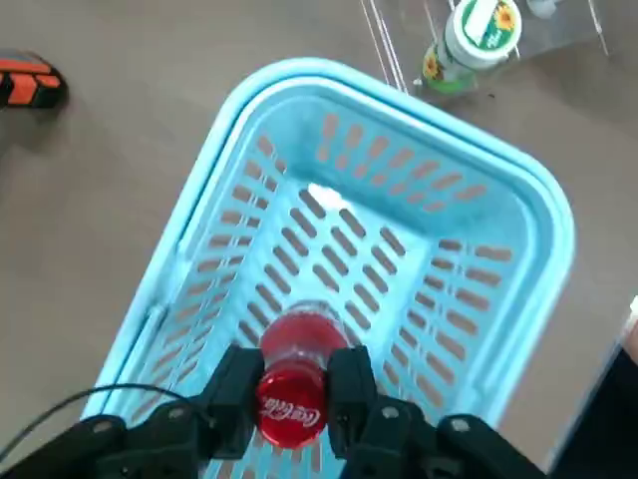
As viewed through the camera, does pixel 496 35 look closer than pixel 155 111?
Yes

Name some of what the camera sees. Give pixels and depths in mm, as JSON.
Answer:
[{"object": "red cap", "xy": [291, 407], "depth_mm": 120}]

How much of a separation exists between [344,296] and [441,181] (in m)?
0.173

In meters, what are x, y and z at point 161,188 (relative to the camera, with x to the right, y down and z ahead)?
(-0.168, -0.058, 0.403)

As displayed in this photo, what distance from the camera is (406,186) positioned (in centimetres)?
33.5

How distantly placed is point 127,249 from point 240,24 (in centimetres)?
26.4

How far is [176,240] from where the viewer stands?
0.229 meters

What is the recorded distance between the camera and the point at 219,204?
24.3cm

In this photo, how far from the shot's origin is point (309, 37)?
1.316 ft

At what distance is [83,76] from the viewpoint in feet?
1.297

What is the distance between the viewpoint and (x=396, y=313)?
0.413 m

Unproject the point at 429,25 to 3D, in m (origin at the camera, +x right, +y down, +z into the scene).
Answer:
(0.113, -0.230, 0.404)

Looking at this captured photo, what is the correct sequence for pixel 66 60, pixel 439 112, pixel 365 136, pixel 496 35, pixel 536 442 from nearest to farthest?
pixel 439 112 → pixel 365 136 → pixel 496 35 → pixel 66 60 → pixel 536 442

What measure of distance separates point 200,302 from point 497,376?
0.723 ft

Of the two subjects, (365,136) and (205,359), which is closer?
(365,136)

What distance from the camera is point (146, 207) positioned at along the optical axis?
0.403 metres

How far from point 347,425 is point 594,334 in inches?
16.99

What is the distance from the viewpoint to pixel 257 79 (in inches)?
8.85
